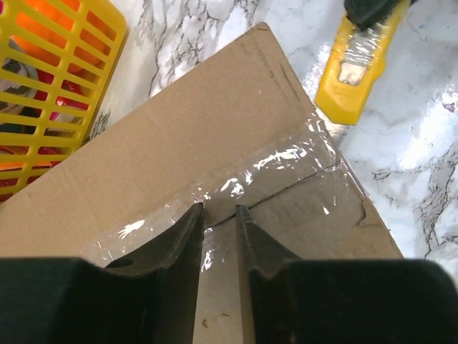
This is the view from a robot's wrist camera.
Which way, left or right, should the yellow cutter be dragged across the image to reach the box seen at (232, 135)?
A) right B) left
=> B)
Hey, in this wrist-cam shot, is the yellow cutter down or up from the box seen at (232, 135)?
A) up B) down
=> A)
